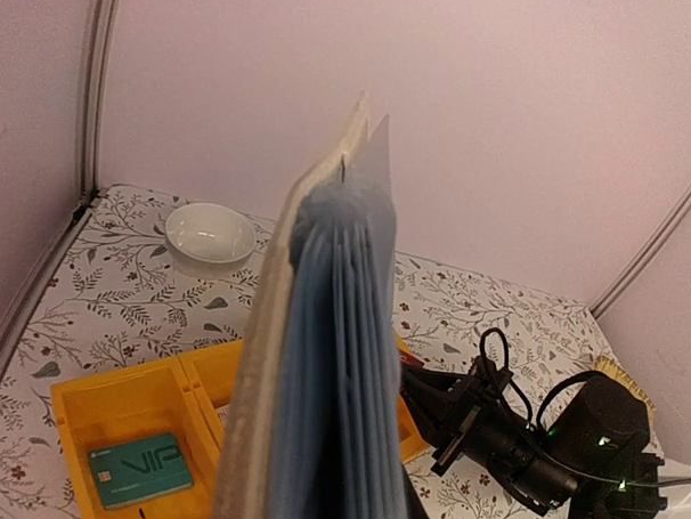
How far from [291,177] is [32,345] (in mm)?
440

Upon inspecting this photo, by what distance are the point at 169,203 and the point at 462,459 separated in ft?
1.864

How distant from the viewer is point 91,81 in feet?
1.417

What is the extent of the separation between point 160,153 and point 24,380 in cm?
38.9

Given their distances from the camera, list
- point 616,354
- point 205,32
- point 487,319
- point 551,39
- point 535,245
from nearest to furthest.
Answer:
1. point 205,32
2. point 551,39
3. point 487,319
4. point 535,245
5. point 616,354

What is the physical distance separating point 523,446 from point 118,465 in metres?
0.346

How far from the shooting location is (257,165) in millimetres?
581

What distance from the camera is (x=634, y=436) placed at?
0.203 m

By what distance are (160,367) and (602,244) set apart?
2.949 feet

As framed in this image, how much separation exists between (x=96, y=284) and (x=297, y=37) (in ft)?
1.353

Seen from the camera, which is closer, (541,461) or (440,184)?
(541,461)

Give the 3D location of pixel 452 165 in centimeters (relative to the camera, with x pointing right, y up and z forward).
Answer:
(17.7, 15.4, 61.4)

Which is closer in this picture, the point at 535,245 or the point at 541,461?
the point at 541,461

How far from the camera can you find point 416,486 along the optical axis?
382 millimetres

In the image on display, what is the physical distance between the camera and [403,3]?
440 millimetres

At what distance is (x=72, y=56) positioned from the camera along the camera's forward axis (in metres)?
0.377

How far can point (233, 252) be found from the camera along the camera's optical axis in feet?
1.643

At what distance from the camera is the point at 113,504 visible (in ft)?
0.791

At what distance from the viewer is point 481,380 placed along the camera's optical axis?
30.5 centimetres

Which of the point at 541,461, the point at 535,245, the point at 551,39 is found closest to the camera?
the point at 541,461

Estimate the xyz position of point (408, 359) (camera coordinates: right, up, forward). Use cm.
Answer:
(7.2, -11.4, 42.8)

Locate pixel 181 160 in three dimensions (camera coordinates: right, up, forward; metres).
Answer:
(-0.256, 0.155, 0.559)

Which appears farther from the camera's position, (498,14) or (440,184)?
(440,184)
